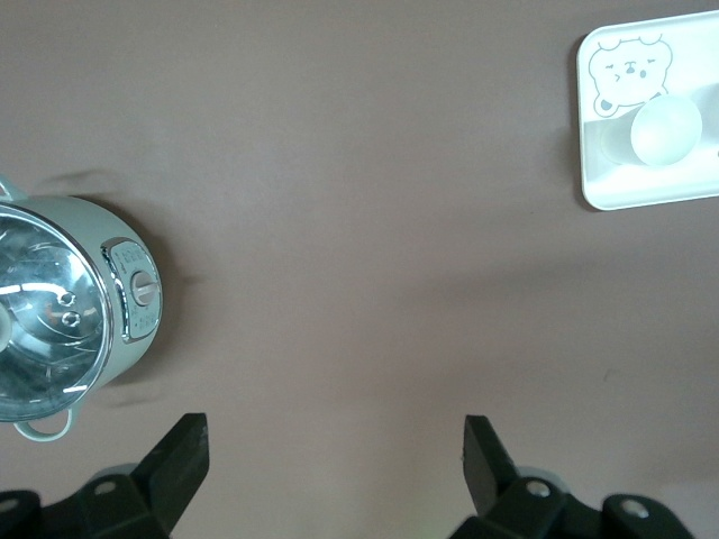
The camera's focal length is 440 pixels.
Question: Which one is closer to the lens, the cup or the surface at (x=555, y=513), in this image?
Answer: the surface at (x=555, y=513)

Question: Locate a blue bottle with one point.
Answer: I don't see the blue bottle anywhere in the frame.

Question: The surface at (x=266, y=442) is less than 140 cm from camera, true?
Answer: yes

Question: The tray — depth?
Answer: 55.9 cm

